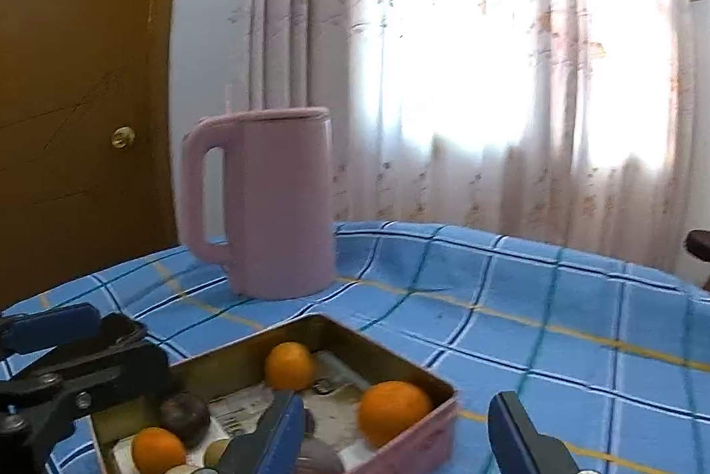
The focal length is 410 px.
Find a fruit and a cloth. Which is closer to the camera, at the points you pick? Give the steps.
Fruit: at (390, 407), depth ≈ 23.9 cm
Cloth: at (663, 383), depth ≈ 30.1 cm
Depths: 23.9 < 30.1
Closer to the camera: fruit
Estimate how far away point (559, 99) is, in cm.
129.1
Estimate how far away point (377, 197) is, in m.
1.148
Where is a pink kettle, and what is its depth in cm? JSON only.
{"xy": [276, 251], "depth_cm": 44.1}
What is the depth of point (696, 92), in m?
1.671
